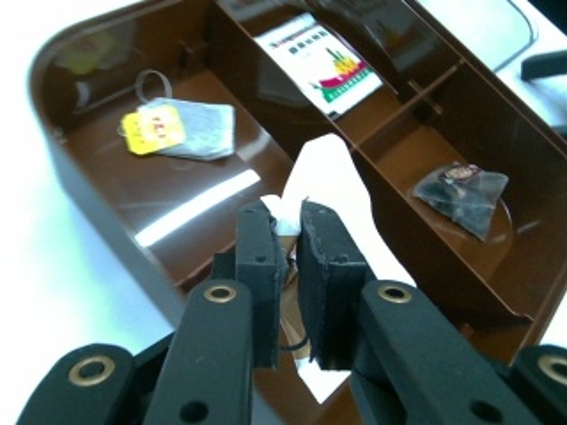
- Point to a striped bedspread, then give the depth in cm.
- I can't see the striped bedspread here.
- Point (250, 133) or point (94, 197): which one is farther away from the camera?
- The more distant is point (250, 133).
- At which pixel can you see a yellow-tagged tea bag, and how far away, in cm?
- (179, 128), 22.4 cm
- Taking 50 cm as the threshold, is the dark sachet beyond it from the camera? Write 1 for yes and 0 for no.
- 0
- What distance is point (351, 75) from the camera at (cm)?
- Maybe 29.4 cm.
